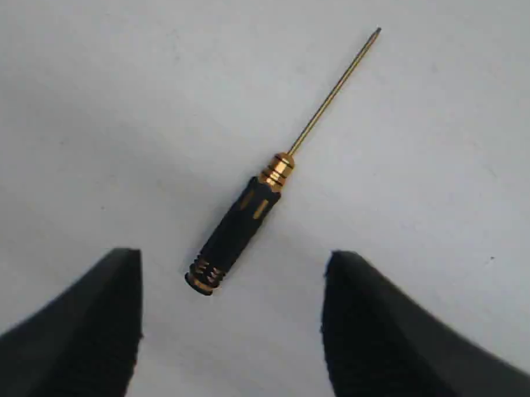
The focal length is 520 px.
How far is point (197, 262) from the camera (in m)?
0.278
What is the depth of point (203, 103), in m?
0.288
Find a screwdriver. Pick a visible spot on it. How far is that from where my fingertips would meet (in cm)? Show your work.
Where the fingertips would meet: at (231, 288), depth ~ 12.1 cm
Screwdriver: at (239, 228), depth ~ 27.3 cm
Ahead = object depth - fingertip depth = 27.3 - 12.1 = 15.2 cm
Right of the fingertips ~ 0.7 cm
Down from the fingertips ~ 0.2 cm
Distance = sqrt(ahead**2 + right**2 + down**2) = sqrt(15.2**2 + 0.7**2 + 0.2**2) = 15.2 cm
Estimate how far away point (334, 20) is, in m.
0.279
